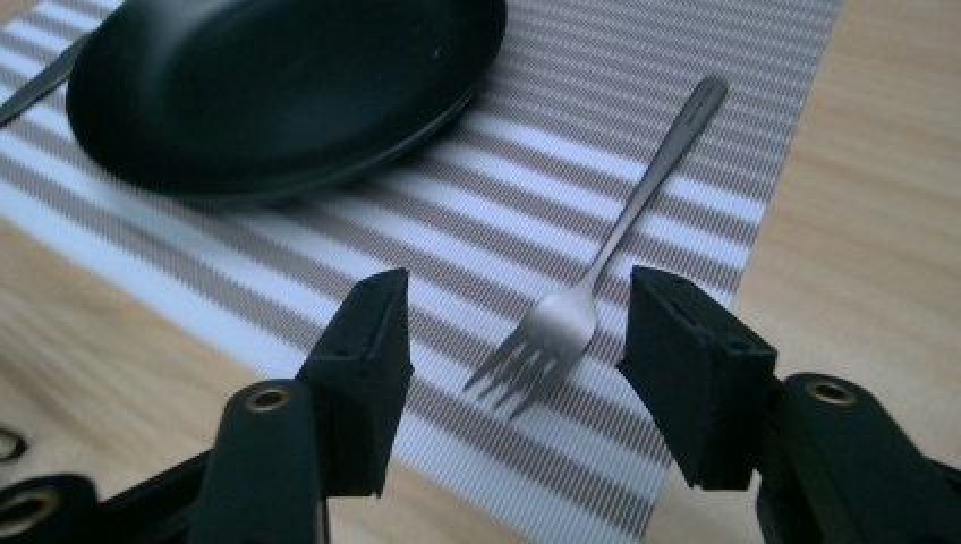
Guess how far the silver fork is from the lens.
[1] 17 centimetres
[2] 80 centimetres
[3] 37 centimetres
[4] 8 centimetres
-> [1]
